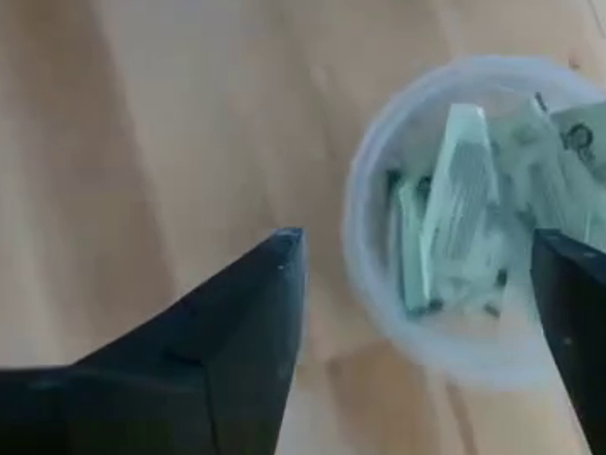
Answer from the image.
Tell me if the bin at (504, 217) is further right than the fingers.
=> yes
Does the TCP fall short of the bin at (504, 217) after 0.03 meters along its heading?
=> yes
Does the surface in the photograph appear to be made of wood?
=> Yes, it does.
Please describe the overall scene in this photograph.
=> A round, translucent container holding several pale green and white packets rests on a light wooden surface. Two dark gripper fingers extend into view from the lower left and the right edge. The image is somewhat blurry.
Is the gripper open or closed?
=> The gripper is open.
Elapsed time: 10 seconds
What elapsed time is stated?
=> The stated elapsed time is 10 seconds.
